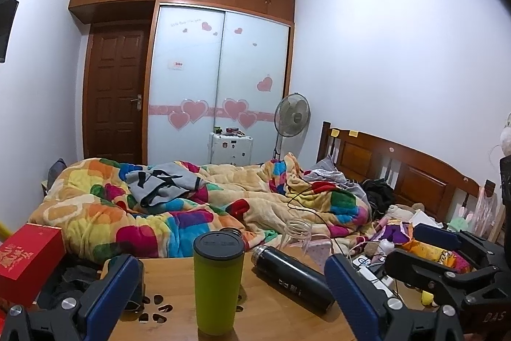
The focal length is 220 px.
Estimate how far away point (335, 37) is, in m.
1.48
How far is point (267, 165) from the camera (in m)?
1.30
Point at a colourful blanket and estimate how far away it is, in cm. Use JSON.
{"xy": [95, 209], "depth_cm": 64.3}
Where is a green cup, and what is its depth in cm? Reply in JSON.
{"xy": [218, 252], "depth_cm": 25.6}
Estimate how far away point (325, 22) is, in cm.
155.0
